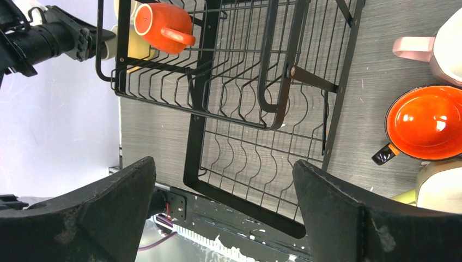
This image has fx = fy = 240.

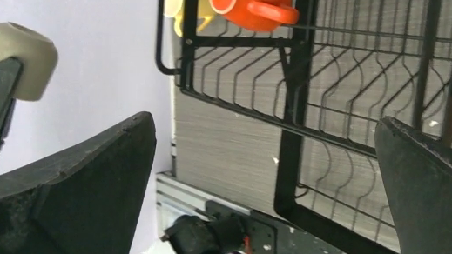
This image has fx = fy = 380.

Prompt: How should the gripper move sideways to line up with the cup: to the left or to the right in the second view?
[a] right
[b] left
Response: [b] left

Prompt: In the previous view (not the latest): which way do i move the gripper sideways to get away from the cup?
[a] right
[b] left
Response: [b] left

